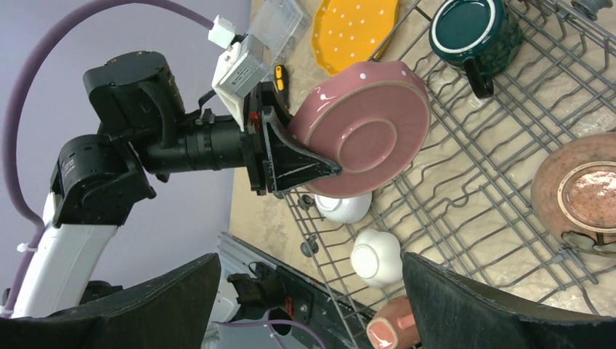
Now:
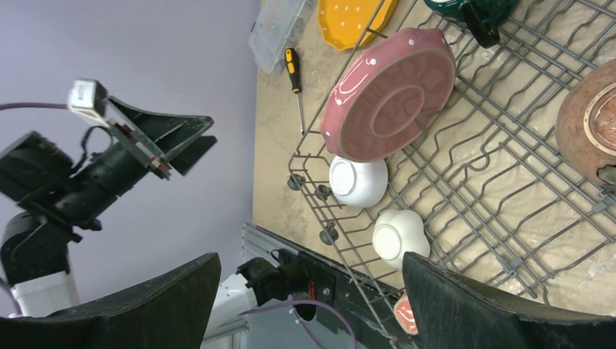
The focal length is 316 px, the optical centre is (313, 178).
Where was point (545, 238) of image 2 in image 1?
[514, 277]
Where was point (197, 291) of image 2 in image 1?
on the gripper
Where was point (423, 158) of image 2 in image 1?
[407, 186]
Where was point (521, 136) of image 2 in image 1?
[499, 183]
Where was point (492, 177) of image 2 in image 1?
[469, 216]
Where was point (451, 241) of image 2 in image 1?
hidden
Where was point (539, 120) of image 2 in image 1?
[517, 170]
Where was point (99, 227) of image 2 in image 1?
moved
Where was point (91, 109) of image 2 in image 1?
moved
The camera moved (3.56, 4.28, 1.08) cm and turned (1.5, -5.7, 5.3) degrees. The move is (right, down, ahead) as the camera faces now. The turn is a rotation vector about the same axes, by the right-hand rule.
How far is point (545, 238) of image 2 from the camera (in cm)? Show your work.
Same point in image 1: (514, 277)
Lens distortion: small
Corrected for the turn = (514, 277) rotated by (-1.5, 5.7, -5.3) degrees = (573, 272)
Shift in y = 272 - 238 = 34 px
Pixels from centre = 272 - 178 = 94 px
Depth = (focal length * move down - pixels from centre * move ahead) / shift = (316 * 4.28 - 94 * 1.08) / 34 = (1352.48 - 101.52) / 34 = 1250.96 / 34 = 36.8 cm
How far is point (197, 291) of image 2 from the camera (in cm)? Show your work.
Same point in image 1: it moves with the camera, so can't triangulate
Estimated depth ≈ 11.5 cm
